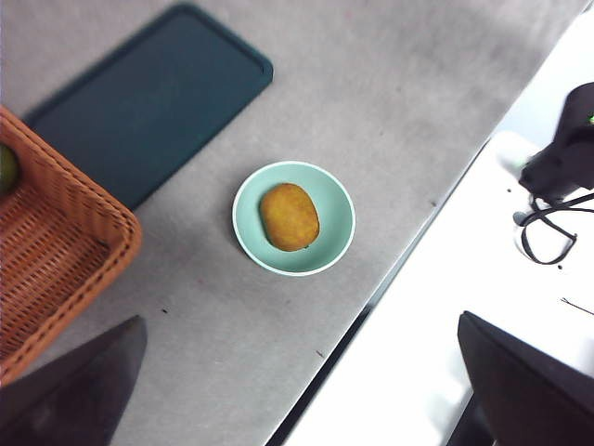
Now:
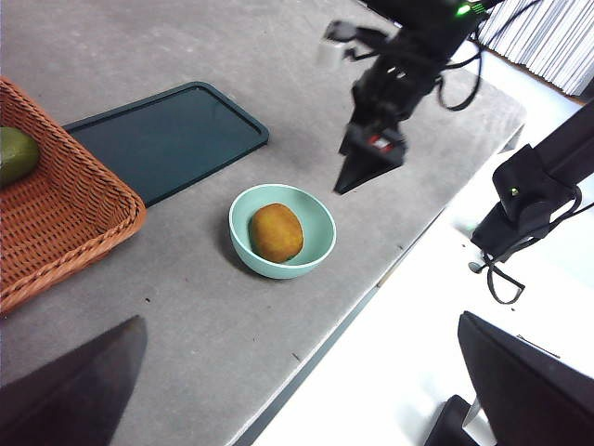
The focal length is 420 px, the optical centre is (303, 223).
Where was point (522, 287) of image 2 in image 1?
[574, 239]
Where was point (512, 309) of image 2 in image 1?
[559, 267]
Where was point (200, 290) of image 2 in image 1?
[216, 292]
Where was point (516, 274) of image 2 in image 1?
[568, 220]
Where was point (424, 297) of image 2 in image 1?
[458, 265]
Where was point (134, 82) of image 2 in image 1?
[105, 18]
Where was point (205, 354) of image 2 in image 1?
[228, 363]
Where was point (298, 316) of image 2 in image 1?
[320, 307]
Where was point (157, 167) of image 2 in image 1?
[150, 143]
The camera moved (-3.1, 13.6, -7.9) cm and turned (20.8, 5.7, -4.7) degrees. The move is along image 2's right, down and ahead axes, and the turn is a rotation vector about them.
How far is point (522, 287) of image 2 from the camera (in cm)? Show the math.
In image 1: (574, 239)
Lens distortion: small
Corrected for the turn = (574, 239) rotated by (-20.8, -5.7, 4.7) degrees = (531, 417)
Disparity in y = 417 − 287 = 130 px
Pixels from centre = 417 − 223 = 194 px
Depth = (focal length × move down − pixels from centre × move ahead) / disparity = (420 × 13.6 − 194 × (-7.9)) / 130 = (5712 − (-1532.6)) / 130 = 7244.6 / 130 = 55.7 cm
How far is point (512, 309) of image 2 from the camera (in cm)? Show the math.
In image 1: (559, 267)
Lens distortion: small
Corrected for the turn = (559, 267) rotated by (-20.8, -5.7, 4.7) degrees = (520, 449)
Disparity in y = 449 − 309 = 140 px
Pixels from centre = 449 − 223 = 226 px
Depth = (focal length × move down − pixels from centre × move ahead) / disparity = (420 × 13.6 − 226 × (-7.9)) / 140 = (5712 − (-1785.4)) / 140 = 7497.4 / 140 = 53.6 cm
